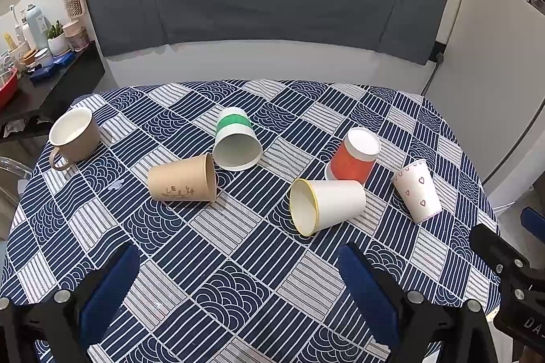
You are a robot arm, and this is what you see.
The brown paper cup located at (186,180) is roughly 5.2 centimeters across.
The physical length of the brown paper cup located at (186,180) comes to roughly 9.8 centimeters.
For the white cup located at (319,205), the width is 5.7 centimeters.
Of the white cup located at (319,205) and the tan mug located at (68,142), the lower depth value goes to the white cup.
